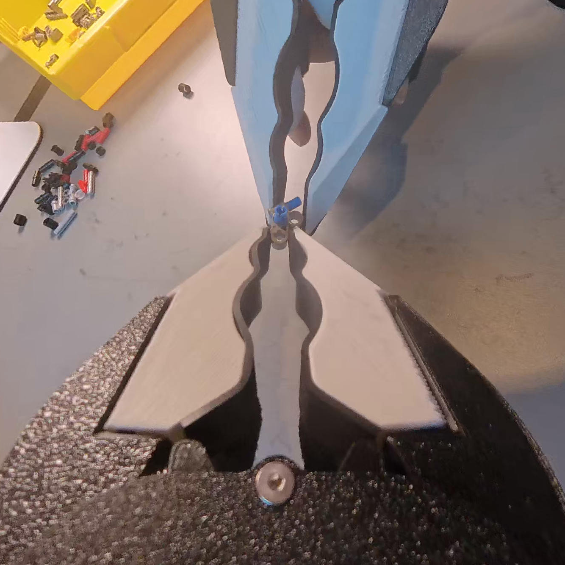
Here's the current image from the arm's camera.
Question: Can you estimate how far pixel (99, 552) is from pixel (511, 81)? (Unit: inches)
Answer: 10.3

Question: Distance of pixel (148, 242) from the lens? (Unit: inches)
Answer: 9.6

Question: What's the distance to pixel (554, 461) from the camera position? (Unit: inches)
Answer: 5.3

